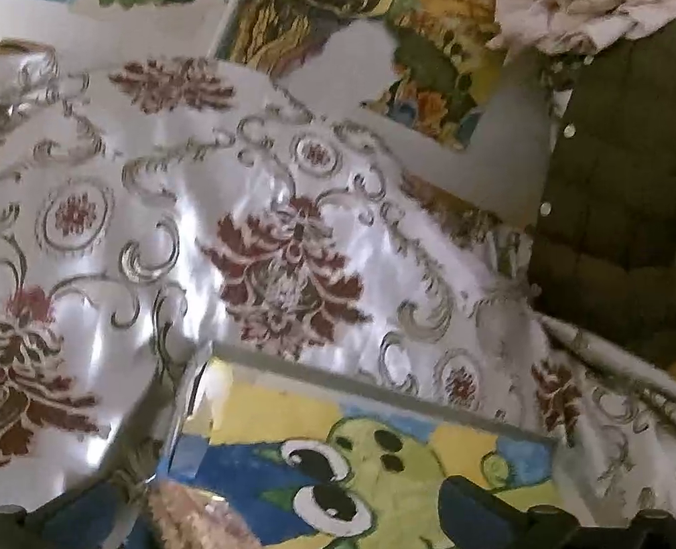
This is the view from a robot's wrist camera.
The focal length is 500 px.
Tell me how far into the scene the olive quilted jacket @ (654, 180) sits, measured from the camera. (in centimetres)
About 63.0 cm
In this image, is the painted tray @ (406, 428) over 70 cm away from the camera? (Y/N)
N
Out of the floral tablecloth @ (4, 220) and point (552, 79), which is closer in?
The floral tablecloth @ (4, 220)
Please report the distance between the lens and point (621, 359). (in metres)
About 0.587 m
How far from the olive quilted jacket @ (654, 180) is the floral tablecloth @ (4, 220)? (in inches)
About 31.4 in
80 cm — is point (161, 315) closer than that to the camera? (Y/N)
Y
